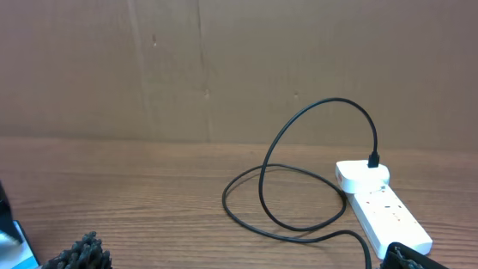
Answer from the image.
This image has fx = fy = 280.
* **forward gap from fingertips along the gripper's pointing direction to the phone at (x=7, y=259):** 17 cm.
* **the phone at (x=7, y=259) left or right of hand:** Left.
